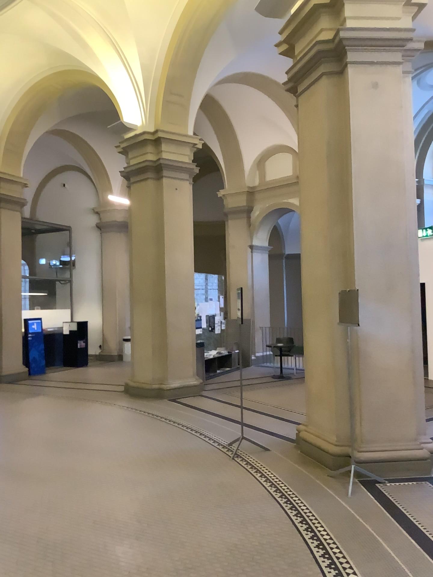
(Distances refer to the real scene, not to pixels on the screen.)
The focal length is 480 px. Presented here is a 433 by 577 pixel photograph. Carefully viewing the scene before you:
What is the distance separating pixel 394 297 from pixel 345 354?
721mm

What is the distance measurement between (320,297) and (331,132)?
5.49 ft

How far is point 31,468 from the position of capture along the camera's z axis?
471 centimetres

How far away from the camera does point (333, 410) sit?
4.81m

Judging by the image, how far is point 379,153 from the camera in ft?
15.4

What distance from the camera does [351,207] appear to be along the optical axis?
15.1 ft

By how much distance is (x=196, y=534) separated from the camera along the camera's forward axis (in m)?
3.35

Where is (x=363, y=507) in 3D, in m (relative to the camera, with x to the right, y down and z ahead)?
(1.14, 1.74, 3.72)

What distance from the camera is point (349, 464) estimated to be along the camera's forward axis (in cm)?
445

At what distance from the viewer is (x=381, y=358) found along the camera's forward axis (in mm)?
4590

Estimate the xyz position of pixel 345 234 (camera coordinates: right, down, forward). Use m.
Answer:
(1.27, -0.47, 4.70)

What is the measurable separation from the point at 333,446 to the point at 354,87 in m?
3.53

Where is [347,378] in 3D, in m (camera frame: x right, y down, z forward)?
(1.27, 0.93, 4.64)

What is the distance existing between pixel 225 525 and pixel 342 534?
82 centimetres

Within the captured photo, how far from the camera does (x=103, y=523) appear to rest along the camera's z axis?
3.55m

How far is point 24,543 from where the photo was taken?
10.8ft
